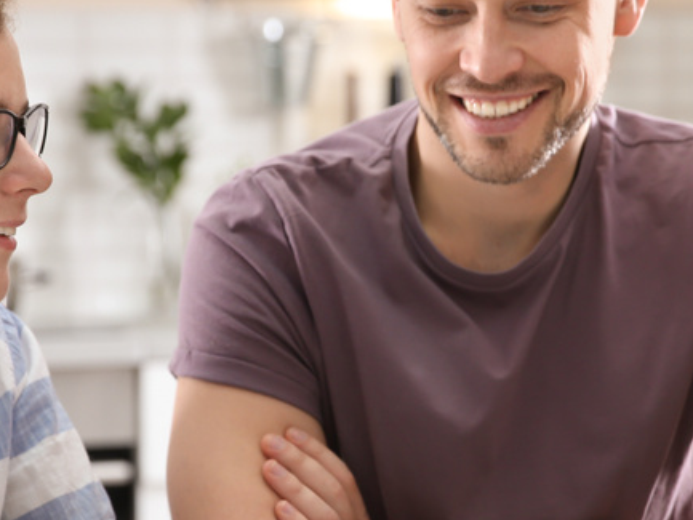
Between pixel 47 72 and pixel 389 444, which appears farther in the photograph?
pixel 47 72

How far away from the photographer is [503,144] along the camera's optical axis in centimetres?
151

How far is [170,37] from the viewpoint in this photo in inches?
136

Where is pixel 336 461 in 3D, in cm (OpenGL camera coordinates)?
(-1, -18, -145)

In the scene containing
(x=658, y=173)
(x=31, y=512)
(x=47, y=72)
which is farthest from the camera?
(x=47, y=72)

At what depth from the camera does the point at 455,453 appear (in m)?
1.50

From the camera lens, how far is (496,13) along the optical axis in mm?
1503

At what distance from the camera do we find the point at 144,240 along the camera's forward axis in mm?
3449

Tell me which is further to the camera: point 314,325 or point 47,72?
point 47,72

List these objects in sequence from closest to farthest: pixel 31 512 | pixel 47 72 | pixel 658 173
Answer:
pixel 31 512, pixel 658 173, pixel 47 72

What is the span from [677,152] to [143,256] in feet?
6.54

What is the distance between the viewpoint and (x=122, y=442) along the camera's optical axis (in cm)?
291

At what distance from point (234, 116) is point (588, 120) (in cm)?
197

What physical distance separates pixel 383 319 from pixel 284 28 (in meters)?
1.99

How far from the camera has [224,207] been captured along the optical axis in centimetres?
155

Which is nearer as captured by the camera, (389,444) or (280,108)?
(389,444)

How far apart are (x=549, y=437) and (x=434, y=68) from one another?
36 cm

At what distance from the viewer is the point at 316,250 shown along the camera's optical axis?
60.1 inches

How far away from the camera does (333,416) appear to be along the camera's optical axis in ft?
5.00

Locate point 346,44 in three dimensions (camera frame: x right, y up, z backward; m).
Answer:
(0.00, 0.46, -3.54)

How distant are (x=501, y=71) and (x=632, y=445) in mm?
364

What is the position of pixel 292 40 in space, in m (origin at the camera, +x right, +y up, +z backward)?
(-0.11, 0.45, -3.42)

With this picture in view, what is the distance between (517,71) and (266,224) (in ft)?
0.89
